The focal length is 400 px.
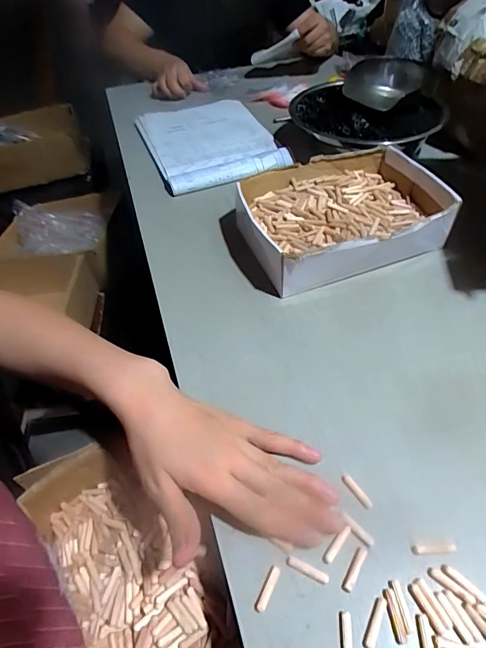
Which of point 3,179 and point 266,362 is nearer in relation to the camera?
point 266,362

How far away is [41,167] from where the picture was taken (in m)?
1.061

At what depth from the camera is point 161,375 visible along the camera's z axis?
13.47 inches

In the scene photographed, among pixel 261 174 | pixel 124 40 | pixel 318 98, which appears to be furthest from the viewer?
pixel 124 40

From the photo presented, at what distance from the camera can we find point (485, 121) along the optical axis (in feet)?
1.950

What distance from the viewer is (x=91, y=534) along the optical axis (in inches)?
15.81

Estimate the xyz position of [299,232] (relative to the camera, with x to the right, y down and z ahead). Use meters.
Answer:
(0.070, -0.114, 0.487)

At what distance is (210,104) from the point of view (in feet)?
2.613

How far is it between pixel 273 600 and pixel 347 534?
0.069 metres

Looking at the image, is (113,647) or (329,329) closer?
(113,647)

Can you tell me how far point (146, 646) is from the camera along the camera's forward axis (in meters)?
0.323

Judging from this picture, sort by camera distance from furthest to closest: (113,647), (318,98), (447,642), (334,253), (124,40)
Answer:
(124,40)
(318,98)
(334,253)
(113,647)
(447,642)

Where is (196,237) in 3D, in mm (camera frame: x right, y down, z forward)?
(-62, -118, 539)

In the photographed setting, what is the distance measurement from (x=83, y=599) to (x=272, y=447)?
0.215 meters

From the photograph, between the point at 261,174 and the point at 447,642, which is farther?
the point at 261,174

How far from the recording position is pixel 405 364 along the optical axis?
0.393 metres

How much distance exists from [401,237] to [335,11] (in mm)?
1059

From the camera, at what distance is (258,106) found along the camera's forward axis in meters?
0.795

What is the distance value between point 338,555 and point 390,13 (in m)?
1.228

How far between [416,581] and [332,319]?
0.244 metres

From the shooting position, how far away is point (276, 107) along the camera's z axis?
790 millimetres

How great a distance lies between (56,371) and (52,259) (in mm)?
577

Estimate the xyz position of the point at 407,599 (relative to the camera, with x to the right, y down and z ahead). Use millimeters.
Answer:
(113, 187, 272)
